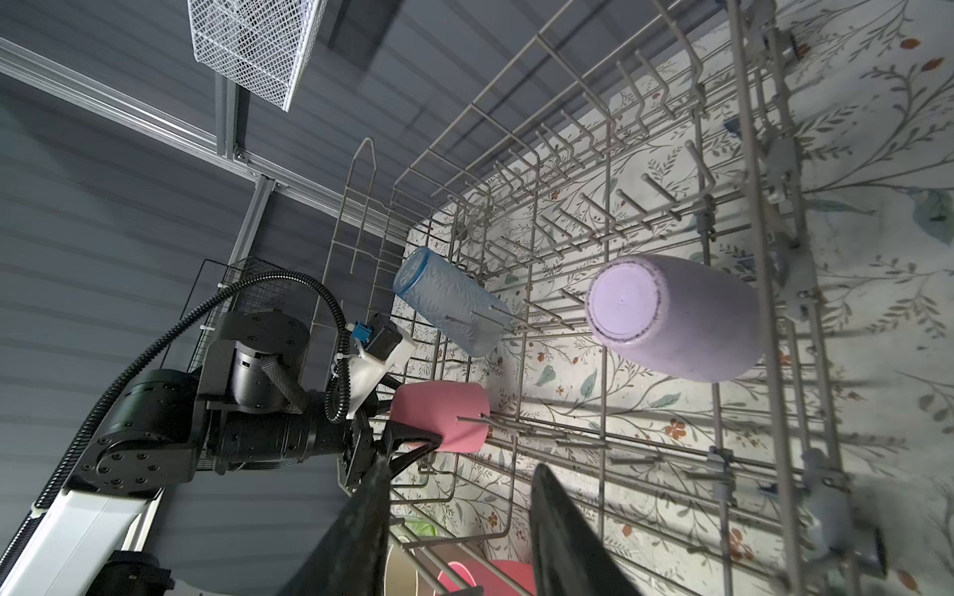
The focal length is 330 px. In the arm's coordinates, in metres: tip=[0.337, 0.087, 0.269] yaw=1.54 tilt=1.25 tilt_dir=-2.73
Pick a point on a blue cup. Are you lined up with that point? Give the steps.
Blue cup: pixel (448, 302)
Spot straight below the gripper: (766, 507)
Gap right in the picture ≈ -0.196 m
Gap up in the picture ≈ 0.195 m
Picture right, in the arm's axes = (cos(yaw), sin(yaw)) = (cos(1.54), sin(1.54)) = (0.031, 1.000)
Picture up, in the arm's axes = (-sin(yaw), cos(yaw)) = (-1.000, 0.031)
Move = gap right * picture right + gap up * picture up = -0.196 * (0.031, 1.000) + 0.195 * (-1.000, 0.031) = (-0.201, -0.190) m
Target = tip + move = (0.337, 0.087) + (-0.201, -0.190) = (0.136, -0.103) m
Distance to move = sqrt((-0.201)^2 + (-0.190)^2) = 0.277 m
Lined up (within 0.02 m)? 0.277 >= 0.02, so no
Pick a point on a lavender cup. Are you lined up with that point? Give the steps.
Lavender cup: pixel (675, 319)
Spot straight below the gripper: (766, 507)
Gap right in the picture ≈ 0.030 m (measured parallel to the ground, though from here the point appears left of the landing spot)
Gap up in the picture ≈ 0.075 m
Picture right, in the arm's axes = (cos(yaw), sin(yaw)) = (cos(1.54), sin(1.54)) = (0.031, 1.000)
Picture up, in the arm's axes = (-sin(yaw), cos(yaw)) = (-1.000, 0.031)
Move = gap right * picture right + gap up * picture up = 0.030 * (0.031, 1.000) + 0.075 * (-1.000, 0.031) = (-0.074, 0.032) m
Target = tip + move = (0.337, 0.087) + (-0.074, 0.032) = (0.263, 0.119) m
Distance to move = sqrt((-0.074)^2 + 0.032^2) = 0.081 m
Lined up (within 0.02 m)? 0.081 >= 0.02, so no
